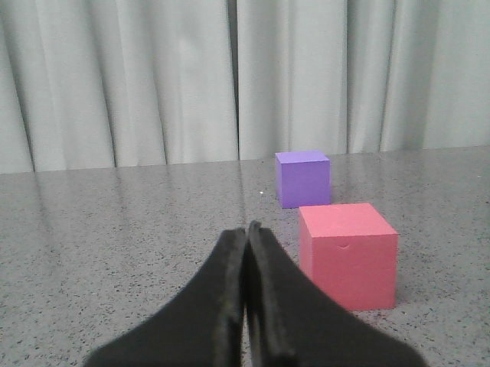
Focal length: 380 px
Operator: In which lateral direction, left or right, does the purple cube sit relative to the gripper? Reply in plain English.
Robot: Right.
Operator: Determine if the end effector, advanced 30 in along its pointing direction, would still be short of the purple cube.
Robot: no
